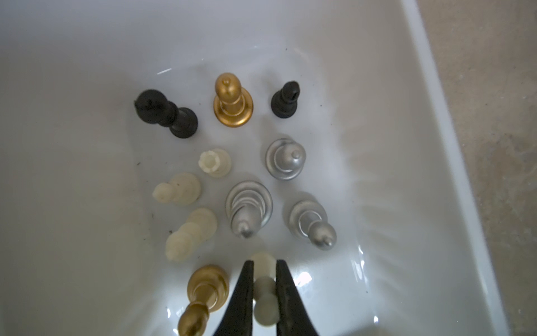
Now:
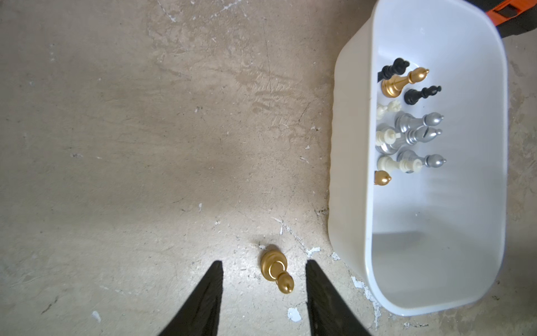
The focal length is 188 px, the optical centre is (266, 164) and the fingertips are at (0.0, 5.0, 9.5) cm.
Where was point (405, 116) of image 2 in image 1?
[279, 144]
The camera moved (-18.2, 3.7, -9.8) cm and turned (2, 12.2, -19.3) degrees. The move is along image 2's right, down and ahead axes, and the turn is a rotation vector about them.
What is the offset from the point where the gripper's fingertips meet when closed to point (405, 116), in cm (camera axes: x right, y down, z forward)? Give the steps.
Same point in image 1: (279, 144)
Lens distortion: small
Corrected for the turn = (279, 144) rotated by (-2, -12.2, 19.3) degrees = (244, 149)
Disparity in x = 244 − 405 = -161 px
Pixels from centre = 244 − 266 = -22 px
Depth = (focal length × move right − pixels from centre × move ahead) ÷ disparity = (188 × (-18.2) − (-22) × (-9.8)) ÷ (-161) = (-3421.6 − 215.6) ÷ (-161) = -3637.2 ÷ (-161) = 22.6 cm
Right of the camera ≈ 16.7 cm
Down from the camera ≈ -5.4 cm
From the fingertips = (right, down, depth) − fingertips = (16.7, -5.4, 22.6) − (0.0, 5.0, 9.5) = (16.7, -10.4, 13.1) cm
Between the fingers? no
